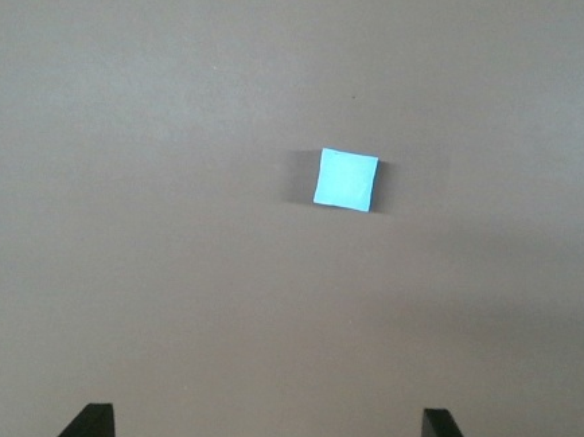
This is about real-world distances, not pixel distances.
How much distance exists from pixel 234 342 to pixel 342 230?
0.650ft

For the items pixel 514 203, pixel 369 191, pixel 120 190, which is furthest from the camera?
pixel 120 190

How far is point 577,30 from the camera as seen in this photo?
585 millimetres

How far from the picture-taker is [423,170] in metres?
0.617

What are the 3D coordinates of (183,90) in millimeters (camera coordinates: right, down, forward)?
(-130, -153, 636)

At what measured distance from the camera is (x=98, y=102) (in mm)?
648

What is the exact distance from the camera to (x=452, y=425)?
0.455 feet

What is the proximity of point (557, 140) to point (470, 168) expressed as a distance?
0.104 m

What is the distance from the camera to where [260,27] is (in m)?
0.620

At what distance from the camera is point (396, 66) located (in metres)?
0.609

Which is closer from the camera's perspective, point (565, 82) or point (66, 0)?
point (565, 82)

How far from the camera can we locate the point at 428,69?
0.605 meters

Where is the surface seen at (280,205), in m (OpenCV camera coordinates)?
(-0.014, -0.016, 0.638)

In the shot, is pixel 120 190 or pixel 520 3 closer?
pixel 520 3

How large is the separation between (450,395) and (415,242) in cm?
20.0

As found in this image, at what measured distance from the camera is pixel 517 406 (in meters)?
0.632

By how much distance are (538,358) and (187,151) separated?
1.638 feet

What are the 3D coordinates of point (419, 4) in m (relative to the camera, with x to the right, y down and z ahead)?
(0.145, -0.243, 0.599)

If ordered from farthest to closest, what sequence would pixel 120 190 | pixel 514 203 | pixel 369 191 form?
pixel 120 190, pixel 514 203, pixel 369 191

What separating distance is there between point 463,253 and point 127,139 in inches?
17.03

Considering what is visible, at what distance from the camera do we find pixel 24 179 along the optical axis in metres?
0.666

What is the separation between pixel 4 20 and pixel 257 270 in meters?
0.435
